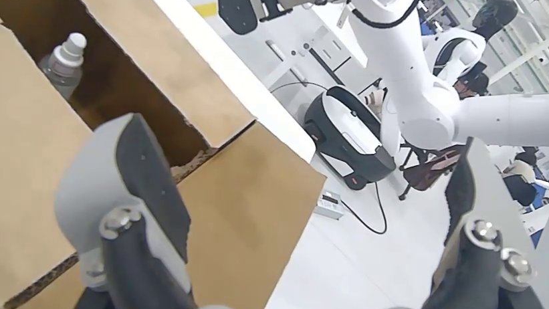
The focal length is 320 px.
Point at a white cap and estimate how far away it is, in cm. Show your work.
Position in the image: (65, 60)
Endpoints: (61, 63), (86, 39)
Size in pixels = √((86 − 61)² + (63 − 39)²) = 35 px
True size ≈ 3.5 cm
Depth = focal length × true size / size in pixels = 320 × 3.5 / 35 = 32.0 cm
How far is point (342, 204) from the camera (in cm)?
206.0
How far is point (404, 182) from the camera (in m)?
3.005
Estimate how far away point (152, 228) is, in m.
0.082
